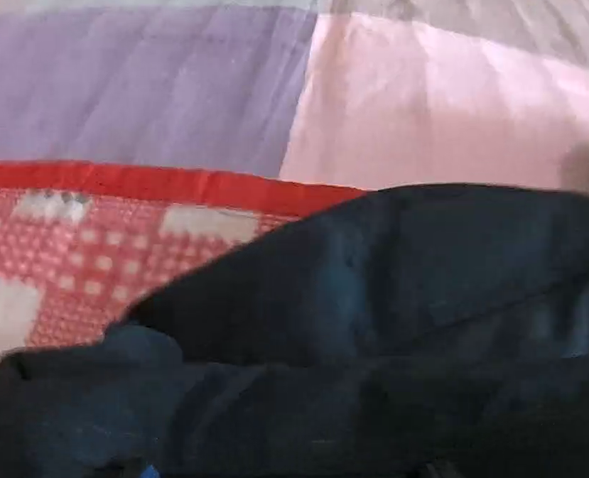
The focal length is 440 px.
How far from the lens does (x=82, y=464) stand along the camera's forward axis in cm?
9.3

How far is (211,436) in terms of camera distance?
0.101 meters

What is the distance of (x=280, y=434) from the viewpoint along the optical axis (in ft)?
0.328

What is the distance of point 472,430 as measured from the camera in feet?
0.322

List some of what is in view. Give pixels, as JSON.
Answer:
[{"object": "bed", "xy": [217, 25]}]

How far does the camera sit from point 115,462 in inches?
3.78

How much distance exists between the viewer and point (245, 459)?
0.322 feet

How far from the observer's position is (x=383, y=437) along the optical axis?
0.326 ft

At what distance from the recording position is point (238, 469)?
0.319ft
